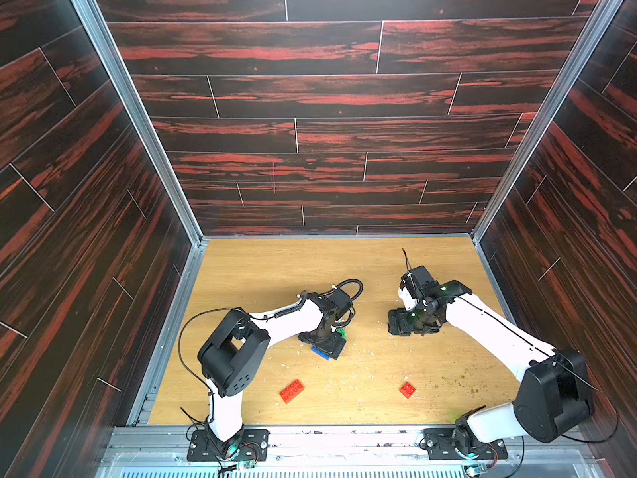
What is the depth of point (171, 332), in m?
0.99
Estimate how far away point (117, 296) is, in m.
0.80
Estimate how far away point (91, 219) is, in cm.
69.8
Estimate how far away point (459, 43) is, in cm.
72.7
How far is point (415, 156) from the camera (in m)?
0.96
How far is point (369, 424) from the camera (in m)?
0.79
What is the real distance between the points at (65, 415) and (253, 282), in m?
0.63
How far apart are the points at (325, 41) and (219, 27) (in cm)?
25.5
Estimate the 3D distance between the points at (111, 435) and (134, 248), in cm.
50.8
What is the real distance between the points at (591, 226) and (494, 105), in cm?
42.3
